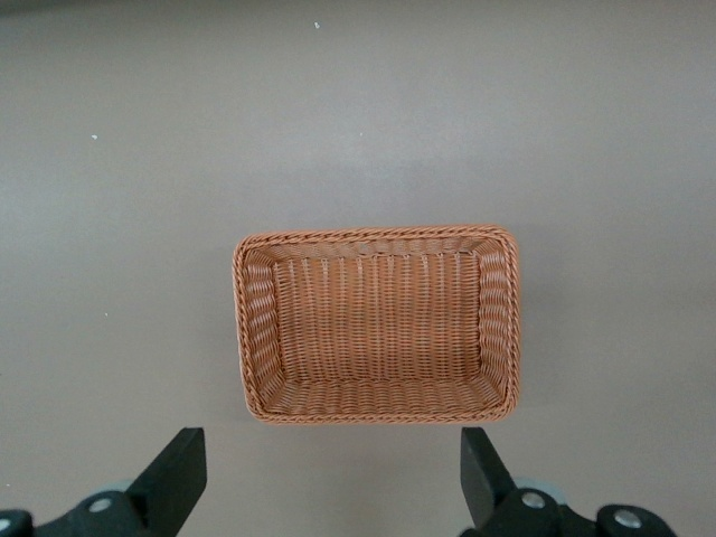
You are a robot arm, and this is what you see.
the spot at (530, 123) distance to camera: 21.4 in
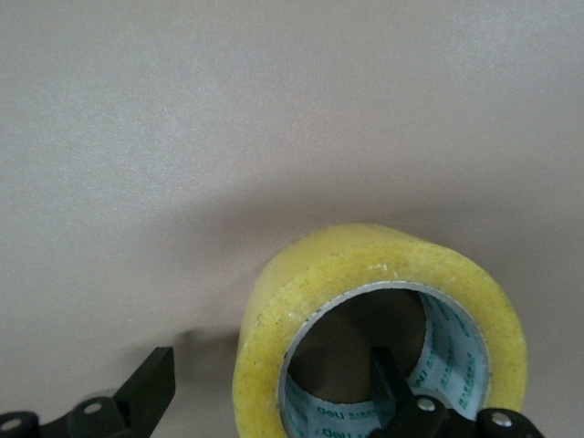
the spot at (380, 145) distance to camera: 6.5 in
